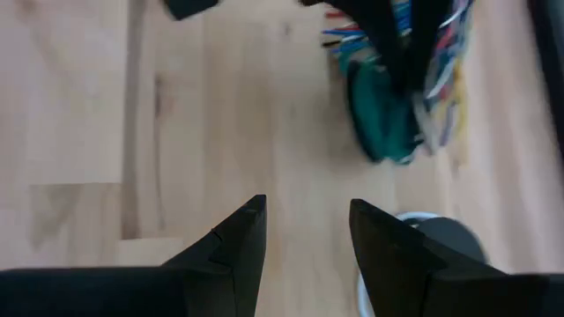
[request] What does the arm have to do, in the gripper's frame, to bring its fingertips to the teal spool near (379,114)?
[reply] Right by 1.6 inches, up by 1.0 inches, forward by 2.1 inches.
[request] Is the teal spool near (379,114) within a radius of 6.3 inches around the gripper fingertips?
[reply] Yes.
